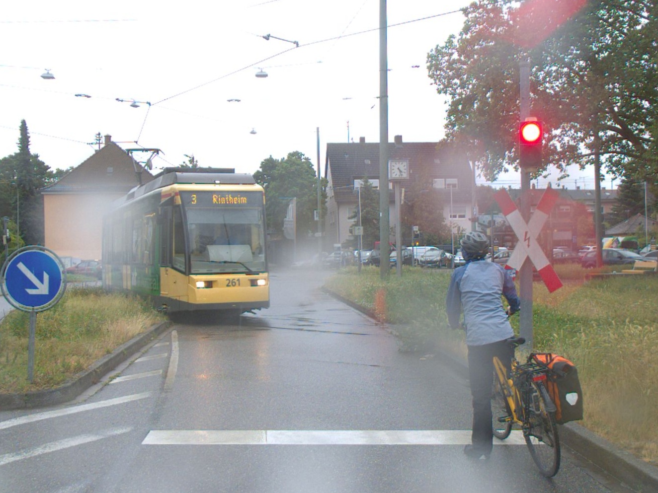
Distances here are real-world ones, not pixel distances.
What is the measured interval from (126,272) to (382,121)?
1854cm

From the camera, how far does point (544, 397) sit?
214 inches

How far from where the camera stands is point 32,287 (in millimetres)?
8509

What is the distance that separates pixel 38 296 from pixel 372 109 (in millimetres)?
20654

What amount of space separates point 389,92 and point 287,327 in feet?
41.1

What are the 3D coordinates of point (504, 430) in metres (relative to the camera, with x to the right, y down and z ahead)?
(1.42, 1.43, 6.55)

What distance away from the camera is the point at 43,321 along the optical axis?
42.6 ft

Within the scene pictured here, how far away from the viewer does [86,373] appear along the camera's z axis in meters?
8.73

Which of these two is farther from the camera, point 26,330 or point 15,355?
point 26,330

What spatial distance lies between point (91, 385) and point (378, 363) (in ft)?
12.3

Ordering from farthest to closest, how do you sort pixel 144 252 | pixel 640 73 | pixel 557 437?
pixel 640 73, pixel 144 252, pixel 557 437

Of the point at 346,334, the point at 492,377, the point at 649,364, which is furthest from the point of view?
the point at 346,334

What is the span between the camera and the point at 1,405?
827 cm

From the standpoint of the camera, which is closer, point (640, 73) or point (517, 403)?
point (517, 403)

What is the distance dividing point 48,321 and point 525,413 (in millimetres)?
9497

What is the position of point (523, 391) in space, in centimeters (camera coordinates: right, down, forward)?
(142, 101, 591)

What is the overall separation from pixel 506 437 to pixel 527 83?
2973 centimetres

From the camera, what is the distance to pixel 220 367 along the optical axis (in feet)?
34.8

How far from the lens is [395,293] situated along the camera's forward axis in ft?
63.1

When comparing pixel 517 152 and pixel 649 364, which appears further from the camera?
pixel 517 152

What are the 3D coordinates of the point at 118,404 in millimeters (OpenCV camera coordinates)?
(-2233, 1602, 8449)

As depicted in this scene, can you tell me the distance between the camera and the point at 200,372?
29.3 ft

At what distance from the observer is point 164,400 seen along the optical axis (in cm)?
860
